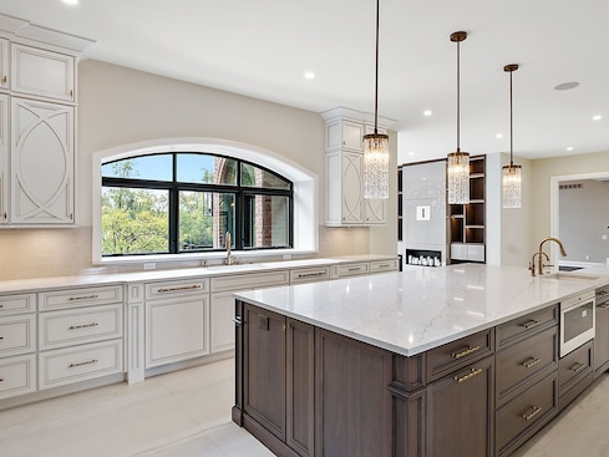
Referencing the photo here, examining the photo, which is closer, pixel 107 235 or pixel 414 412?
pixel 414 412

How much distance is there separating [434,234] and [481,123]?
334cm

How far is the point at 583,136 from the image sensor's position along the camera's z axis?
613 cm

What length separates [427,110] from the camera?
5050 millimetres

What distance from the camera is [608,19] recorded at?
2.66m

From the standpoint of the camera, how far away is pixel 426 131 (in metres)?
6.16

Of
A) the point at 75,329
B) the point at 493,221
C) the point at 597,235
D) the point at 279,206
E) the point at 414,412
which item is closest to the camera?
the point at 414,412

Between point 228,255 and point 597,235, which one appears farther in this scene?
point 597,235

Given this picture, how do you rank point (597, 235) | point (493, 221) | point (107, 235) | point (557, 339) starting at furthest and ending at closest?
point (597, 235) > point (493, 221) > point (107, 235) > point (557, 339)

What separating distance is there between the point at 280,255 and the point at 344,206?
1.05 m

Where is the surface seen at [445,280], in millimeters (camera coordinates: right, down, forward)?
(1138, 421, 3131)

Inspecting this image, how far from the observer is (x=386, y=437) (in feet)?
5.42

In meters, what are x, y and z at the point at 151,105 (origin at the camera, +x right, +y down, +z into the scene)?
(-1.49, -1.21, 4.03)

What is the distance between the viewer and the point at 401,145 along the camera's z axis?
283 inches

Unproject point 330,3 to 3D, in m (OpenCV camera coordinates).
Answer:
(0.18, -1.51, 2.65)

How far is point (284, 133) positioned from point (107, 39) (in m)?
2.16

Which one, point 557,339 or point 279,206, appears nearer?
point 557,339

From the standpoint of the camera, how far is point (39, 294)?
309 centimetres

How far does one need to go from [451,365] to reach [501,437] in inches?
28.2

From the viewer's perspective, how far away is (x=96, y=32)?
321cm

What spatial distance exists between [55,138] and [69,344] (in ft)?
5.30

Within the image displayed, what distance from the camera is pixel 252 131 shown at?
4716 millimetres

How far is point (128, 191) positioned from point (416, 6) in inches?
126
